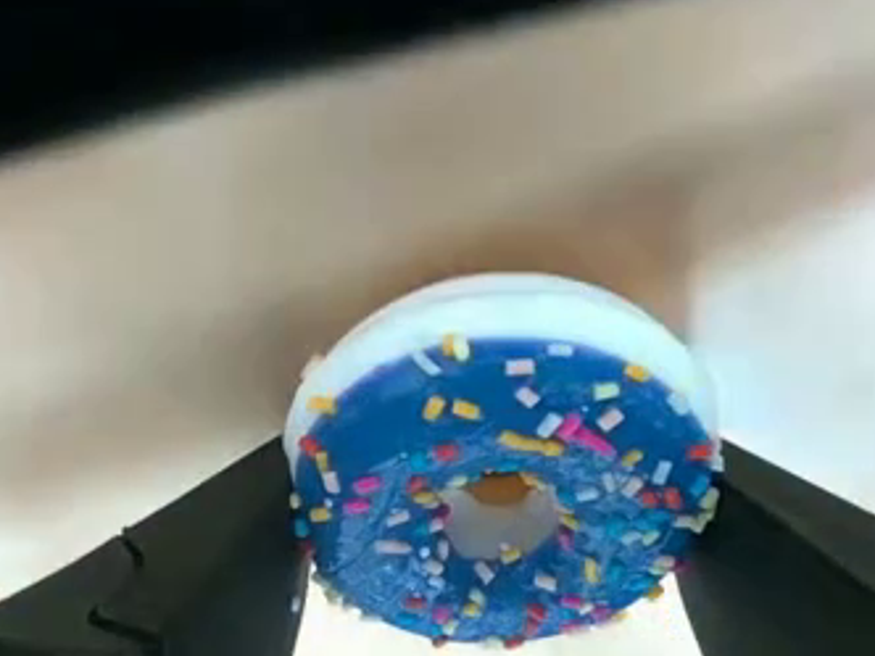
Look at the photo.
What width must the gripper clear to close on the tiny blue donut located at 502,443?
4.4 cm
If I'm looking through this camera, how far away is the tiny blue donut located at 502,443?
8.6 cm
